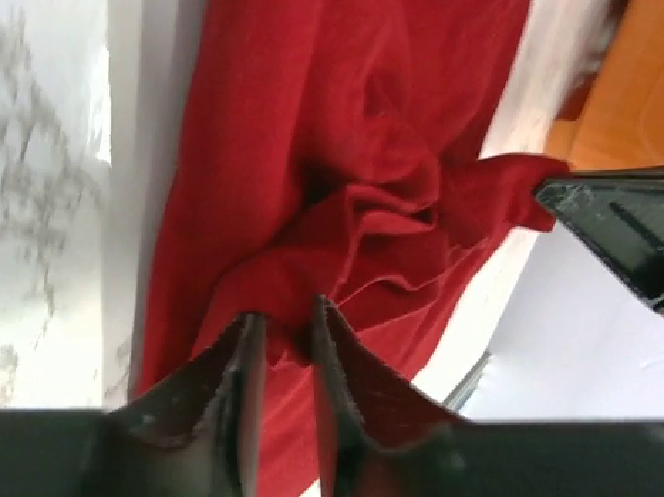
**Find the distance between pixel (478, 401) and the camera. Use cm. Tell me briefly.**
The distance from the camera to pixel (478, 401) is 96.6 centimetres.

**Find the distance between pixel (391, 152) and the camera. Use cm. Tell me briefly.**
The distance from the camera to pixel (391, 152) is 19.4 centimetres.

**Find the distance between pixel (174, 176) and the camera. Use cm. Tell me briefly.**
The distance from the camera to pixel (174, 176) is 14.6 centimetres.

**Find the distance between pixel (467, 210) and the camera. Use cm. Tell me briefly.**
The distance from the camera to pixel (467, 210) is 26.8 centimetres.

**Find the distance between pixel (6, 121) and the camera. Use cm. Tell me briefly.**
The distance from the camera to pixel (6, 121) is 10.1 centimetres.

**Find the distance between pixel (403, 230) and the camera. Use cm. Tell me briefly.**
The distance from the camera to pixel (403, 230) is 21.3 centimetres.

